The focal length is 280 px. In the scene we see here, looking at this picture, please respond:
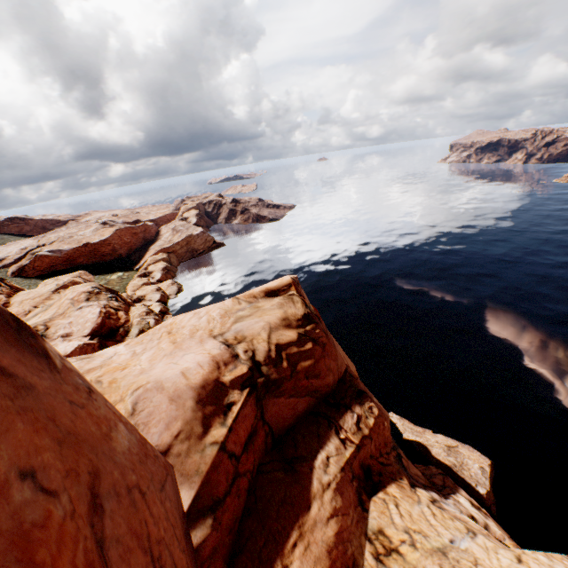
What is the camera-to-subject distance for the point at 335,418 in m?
14.5

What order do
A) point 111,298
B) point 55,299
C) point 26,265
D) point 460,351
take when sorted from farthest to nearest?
1. point 26,265
2. point 55,299
3. point 111,298
4. point 460,351

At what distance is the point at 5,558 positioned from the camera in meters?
1.88

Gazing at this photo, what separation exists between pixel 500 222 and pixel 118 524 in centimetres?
9860

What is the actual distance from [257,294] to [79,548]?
53.6 feet

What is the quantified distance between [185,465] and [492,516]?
25.4m

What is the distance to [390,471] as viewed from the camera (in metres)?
13.9

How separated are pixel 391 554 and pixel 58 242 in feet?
320

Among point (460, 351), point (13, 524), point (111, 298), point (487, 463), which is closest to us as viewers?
point (13, 524)

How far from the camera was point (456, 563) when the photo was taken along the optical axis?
10.0 meters

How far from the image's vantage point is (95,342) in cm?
4338

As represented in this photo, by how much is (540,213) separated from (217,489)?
105m

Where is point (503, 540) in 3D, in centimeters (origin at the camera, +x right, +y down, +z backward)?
(1013, 1185, -1310)

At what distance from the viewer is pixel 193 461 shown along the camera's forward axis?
9.93 m

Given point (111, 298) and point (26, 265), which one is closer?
point (111, 298)

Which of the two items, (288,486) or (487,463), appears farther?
(487,463)

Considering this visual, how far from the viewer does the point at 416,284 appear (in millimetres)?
54969

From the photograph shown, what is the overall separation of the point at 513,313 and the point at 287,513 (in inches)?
1890

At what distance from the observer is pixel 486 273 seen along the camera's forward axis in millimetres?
54906

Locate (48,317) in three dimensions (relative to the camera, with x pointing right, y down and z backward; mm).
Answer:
(-39566, 5588, -47688)

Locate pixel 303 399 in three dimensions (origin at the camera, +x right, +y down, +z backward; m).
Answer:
(1.04, 6.02, -14.77)

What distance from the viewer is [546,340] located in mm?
37688

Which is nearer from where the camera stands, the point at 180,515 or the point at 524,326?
the point at 180,515
